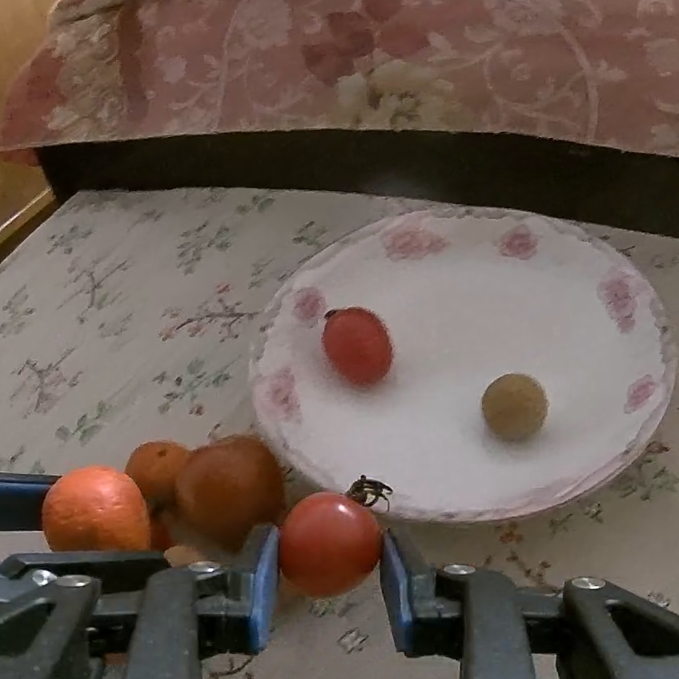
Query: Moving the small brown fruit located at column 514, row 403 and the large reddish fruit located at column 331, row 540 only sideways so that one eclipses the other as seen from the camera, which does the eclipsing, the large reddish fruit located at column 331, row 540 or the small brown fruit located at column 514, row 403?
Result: The large reddish fruit.
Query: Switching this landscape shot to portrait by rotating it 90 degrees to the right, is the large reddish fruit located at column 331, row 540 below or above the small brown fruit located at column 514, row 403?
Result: Above.
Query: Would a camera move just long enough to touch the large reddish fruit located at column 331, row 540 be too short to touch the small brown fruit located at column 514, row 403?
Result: Yes.
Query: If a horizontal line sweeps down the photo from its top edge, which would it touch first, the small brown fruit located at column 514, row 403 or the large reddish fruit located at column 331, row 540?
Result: The small brown fruit.
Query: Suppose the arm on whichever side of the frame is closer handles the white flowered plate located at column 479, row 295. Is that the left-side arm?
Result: No.
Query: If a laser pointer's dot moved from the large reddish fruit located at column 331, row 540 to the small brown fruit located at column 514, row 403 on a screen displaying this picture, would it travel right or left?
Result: Right.
